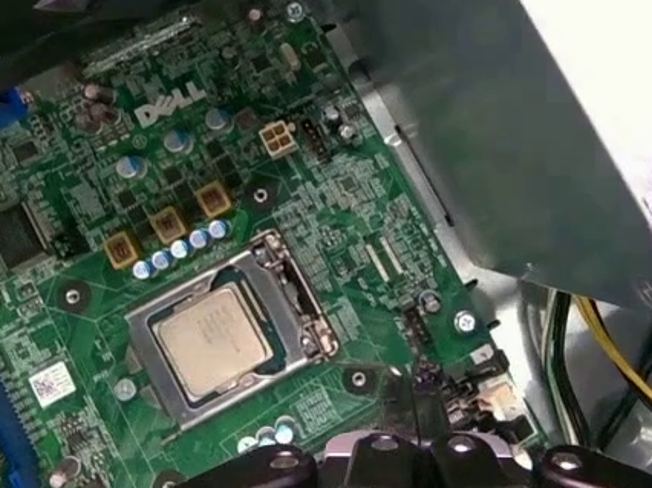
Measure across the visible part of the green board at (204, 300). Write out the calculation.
True span ≈ 14.8 cm
Endpoints: (80, 70), (273, 428)
Span in the image = sqrt((273 - 80)^2 + (428 - 70)^2) = 407 px
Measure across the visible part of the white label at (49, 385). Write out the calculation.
True span ≈ 1.3 cm
Endpoints: (35, 394), (70, 374)
Span in the image = sqrt((70 - 35)^2 + (394 - 374)^2) = 40 px
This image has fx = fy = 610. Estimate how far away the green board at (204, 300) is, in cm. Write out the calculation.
Depth = focal length * true span / span in the image = 610 * 14.8 / 407 = 22.2 cm
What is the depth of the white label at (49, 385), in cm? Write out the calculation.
Depth = focal length * true span / span in the image = 610 * 1.3 / 40 = 19.8 cm
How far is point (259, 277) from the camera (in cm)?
21.5
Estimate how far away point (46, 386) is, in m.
0.210
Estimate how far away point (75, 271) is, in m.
0.215
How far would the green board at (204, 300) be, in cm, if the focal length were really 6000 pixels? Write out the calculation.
Depth = focal length * true span / span in the image = 6000 * 14.8 / 407 = 218.2 cm
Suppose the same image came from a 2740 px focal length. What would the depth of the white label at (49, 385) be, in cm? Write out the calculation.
Depth = focal length * true span / span in the image = 2740 * 1.3 / 40 = 89.0 cm
